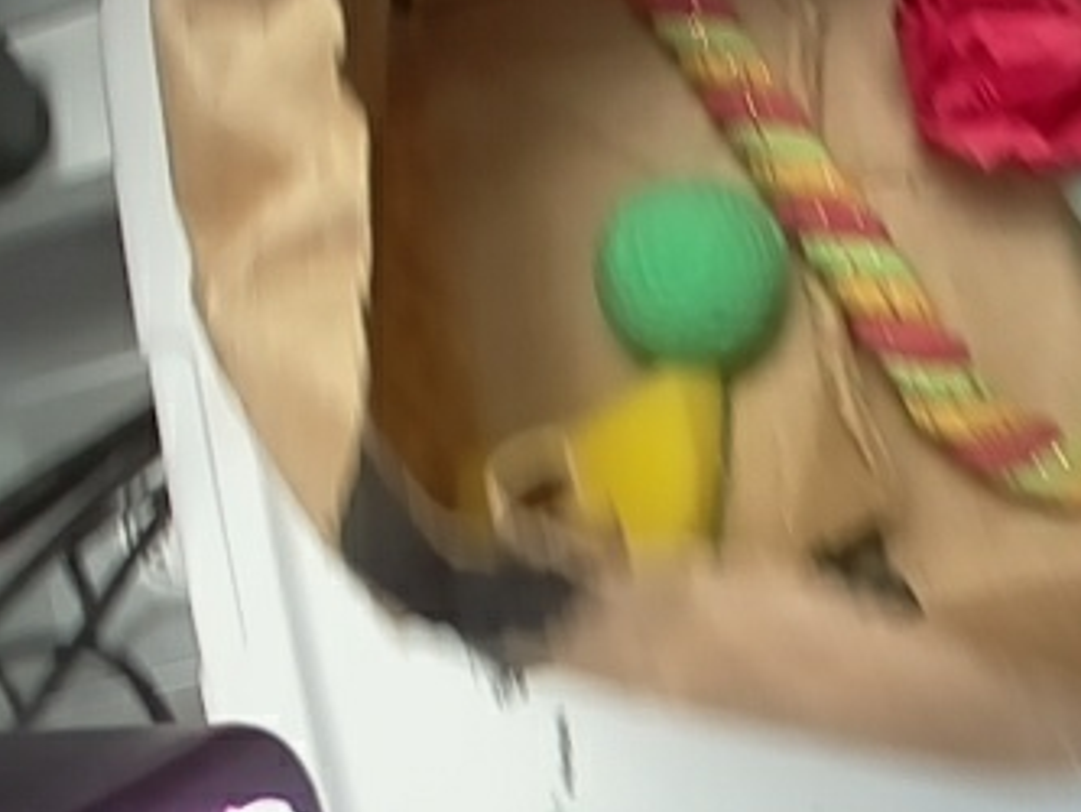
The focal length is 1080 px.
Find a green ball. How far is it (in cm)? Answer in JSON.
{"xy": [693, 264], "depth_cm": 23.8}
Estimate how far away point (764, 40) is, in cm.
27.0
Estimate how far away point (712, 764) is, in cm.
24.7
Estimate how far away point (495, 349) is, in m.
0.270
